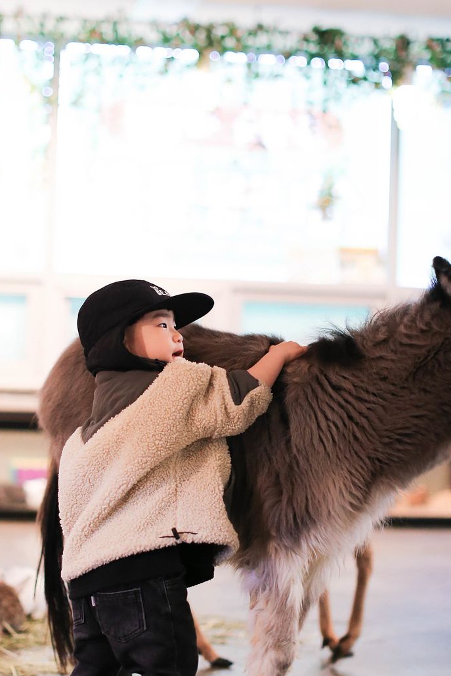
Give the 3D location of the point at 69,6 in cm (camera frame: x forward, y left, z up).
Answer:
(758, 115, 246)

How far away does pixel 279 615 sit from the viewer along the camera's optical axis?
8.10 ft

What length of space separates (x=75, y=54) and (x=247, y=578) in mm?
6007

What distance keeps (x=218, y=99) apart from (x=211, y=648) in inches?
199

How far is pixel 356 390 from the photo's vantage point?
101 inches

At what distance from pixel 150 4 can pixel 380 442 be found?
547cm

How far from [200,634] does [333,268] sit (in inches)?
188

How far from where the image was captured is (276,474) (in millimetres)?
2547

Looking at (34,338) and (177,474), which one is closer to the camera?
(177,474)

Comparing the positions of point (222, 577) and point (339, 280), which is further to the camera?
point (339, 280)

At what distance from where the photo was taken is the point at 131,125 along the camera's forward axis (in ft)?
25.7

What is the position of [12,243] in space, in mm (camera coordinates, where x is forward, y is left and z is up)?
(7856, 1649, 733)

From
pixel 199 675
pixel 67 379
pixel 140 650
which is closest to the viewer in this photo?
pixel 140 650

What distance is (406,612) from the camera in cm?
480

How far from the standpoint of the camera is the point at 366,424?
255cm

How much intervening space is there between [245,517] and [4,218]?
5.70 m

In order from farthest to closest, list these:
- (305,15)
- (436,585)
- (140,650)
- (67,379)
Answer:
(305,15) → (436,585) → (67,379) → (140,650)

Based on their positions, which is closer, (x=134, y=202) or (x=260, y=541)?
(x=260, y=541)

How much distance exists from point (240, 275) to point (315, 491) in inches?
220

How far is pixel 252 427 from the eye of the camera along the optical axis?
8.52ft

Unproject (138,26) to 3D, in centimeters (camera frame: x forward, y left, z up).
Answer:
(776, 66, 236)

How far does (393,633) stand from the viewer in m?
4.34

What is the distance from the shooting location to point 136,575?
2.38 metres
